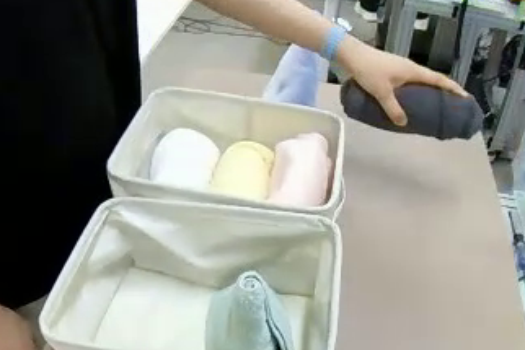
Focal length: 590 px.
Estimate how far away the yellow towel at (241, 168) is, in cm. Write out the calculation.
Actual size ≈ 7.4 cm
Edges: (217, 164), (269, 173)
Size in the image = √((269 - 217)² + (173 - 164)²) = 53 px
Depth = focal length × actual size / size in the image = 590 × 7.4 / 53 = 82.4 cm
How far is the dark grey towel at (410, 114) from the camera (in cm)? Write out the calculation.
Actual size ≈ 7.2 cm
Edges: (407, 132), (415, 85)
Size in the image = √((415 - 407)² + (132 - 85)²) = 48 px
Depth = focal length × actual size / size in the image = 590 × 7.2 / 48 = 88.5 cm
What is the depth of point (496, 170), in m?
2.478
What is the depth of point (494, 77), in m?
2.547
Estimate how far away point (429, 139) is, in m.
1.045
